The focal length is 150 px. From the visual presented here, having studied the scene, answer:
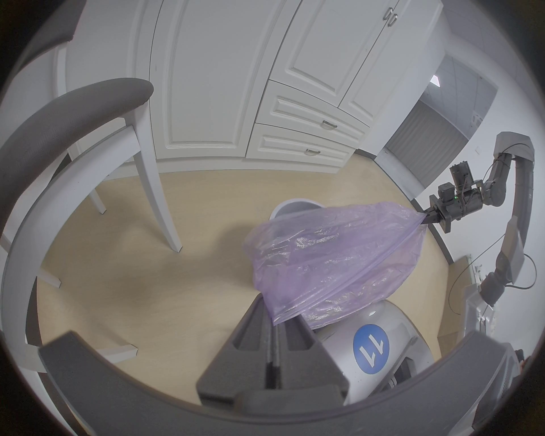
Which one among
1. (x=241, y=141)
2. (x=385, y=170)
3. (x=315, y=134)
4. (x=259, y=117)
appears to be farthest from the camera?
(x=385, y=170)

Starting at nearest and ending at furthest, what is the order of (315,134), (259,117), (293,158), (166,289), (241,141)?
(166,289), (259,117), (241,141), (315,134), (293,158)

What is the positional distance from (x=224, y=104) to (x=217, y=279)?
0.60 m

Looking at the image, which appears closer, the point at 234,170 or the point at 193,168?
the point at 193,168

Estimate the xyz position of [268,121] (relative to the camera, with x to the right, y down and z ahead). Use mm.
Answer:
(-20, -418, 561)

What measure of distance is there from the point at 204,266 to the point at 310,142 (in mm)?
778

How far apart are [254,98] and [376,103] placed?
2.436 feet

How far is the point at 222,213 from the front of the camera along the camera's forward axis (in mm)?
555

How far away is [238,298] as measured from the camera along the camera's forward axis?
15.52 inches

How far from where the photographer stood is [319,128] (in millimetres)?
678

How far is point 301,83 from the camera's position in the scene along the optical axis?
455 mm

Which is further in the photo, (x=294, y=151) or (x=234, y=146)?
(x=294, y=151)

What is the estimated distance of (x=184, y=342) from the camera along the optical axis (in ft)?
0.89

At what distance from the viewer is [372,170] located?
1726 mm

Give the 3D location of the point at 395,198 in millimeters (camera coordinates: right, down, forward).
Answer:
(1488, -246, 1455)

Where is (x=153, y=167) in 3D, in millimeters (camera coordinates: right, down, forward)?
(-196, -84, 195)

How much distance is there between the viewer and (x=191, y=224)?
1.584 ft

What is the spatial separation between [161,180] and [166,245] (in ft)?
1.06

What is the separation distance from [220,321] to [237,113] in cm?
70.3

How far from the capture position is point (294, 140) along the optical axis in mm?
698

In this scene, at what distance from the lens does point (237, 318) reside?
0.36m

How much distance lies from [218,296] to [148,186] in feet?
1.10

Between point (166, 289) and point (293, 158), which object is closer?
point (166, 289)
